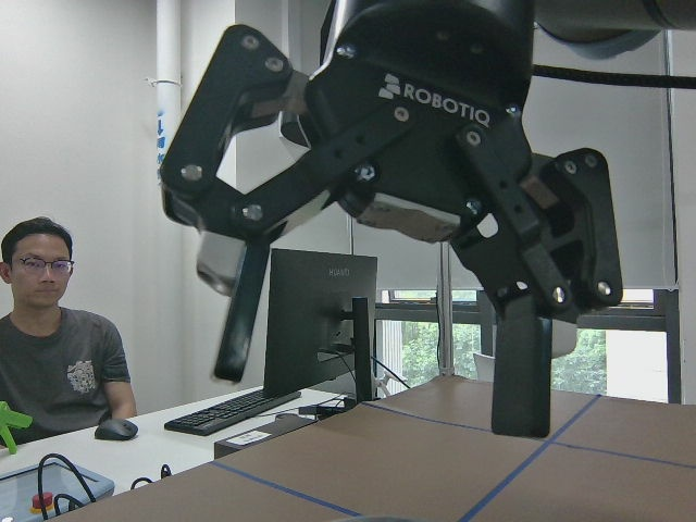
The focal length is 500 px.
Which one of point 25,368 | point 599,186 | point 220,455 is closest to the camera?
point 599,186

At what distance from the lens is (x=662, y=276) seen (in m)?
2.232

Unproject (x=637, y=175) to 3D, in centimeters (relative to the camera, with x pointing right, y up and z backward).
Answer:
(131.7, 39.8, -228.9)

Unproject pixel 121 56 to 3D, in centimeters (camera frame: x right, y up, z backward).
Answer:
(-121.1, 110.8, -269.1)

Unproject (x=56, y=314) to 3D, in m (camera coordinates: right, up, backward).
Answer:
(-0.901, -0.160, -1.556)

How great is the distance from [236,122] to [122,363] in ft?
5.609

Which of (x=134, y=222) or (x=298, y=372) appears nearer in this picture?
(x=298, y=372)

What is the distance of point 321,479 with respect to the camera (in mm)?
714

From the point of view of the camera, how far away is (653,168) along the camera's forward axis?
2.253 metres

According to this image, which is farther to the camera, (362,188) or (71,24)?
(71,24)

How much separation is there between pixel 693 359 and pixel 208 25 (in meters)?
2.702

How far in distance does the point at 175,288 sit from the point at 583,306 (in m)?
2.625

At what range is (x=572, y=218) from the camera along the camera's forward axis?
0.597 feet

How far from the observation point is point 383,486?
0.687 m

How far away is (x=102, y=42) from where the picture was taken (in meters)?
2.618

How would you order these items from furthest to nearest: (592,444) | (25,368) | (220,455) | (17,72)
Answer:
(17,72), (25,368), (220,455), (592,444)

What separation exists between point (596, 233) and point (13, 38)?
112.82 inches

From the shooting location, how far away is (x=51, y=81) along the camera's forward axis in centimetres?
242.5

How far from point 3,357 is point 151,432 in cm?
53.0

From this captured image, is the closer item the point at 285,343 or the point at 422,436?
the point at 422,436

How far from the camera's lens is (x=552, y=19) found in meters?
0.256

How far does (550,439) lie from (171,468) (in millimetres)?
741

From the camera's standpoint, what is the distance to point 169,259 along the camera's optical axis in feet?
8.503
